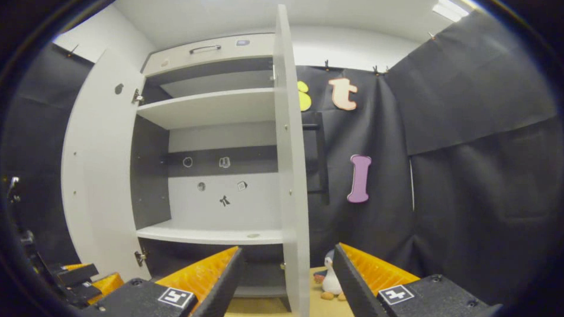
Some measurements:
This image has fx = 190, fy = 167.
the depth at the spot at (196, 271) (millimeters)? It's 93 mm away.
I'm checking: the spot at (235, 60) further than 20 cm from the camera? yes
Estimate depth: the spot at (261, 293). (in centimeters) Roughly 45.4 cm.
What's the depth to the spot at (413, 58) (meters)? I'd say 0.776 m.
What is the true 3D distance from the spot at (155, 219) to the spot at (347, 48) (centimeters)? roughly 170.8 cm
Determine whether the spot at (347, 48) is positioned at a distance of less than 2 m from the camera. yes
